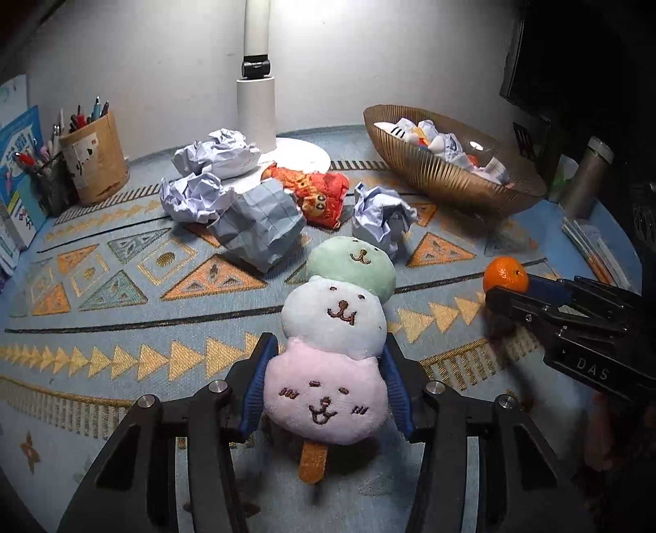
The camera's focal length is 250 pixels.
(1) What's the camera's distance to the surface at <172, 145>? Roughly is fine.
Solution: 31 cm
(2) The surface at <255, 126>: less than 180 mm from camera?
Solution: no
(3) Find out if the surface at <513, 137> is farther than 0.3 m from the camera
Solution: yes
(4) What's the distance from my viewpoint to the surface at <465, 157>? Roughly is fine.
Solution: 25 cm
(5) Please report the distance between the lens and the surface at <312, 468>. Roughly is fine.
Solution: 7 cm
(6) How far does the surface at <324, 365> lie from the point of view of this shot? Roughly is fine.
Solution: 9 cm
